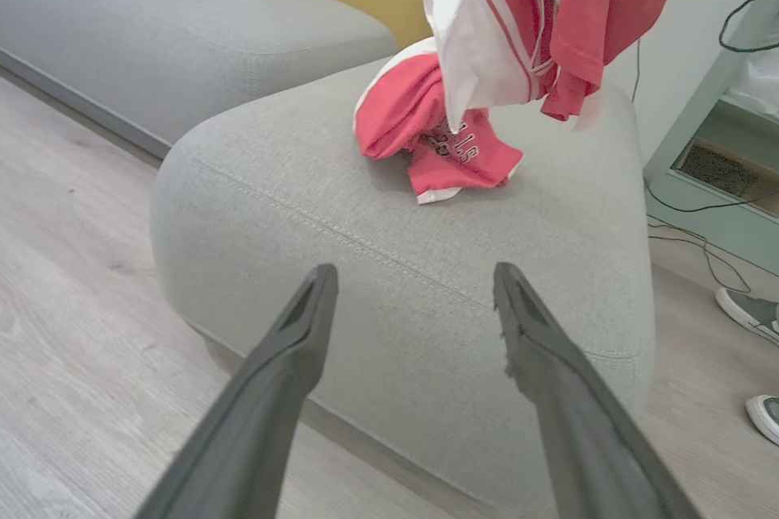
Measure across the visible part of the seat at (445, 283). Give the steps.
Physical size ≈ 53.5 cm
Edges: (152, 251), (653, 306)
Apparent size = √((653 − 152)² + (306 − 251)²) = 504 px
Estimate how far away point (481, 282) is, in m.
0.337
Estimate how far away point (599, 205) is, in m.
0.453
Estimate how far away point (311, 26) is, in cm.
78.8
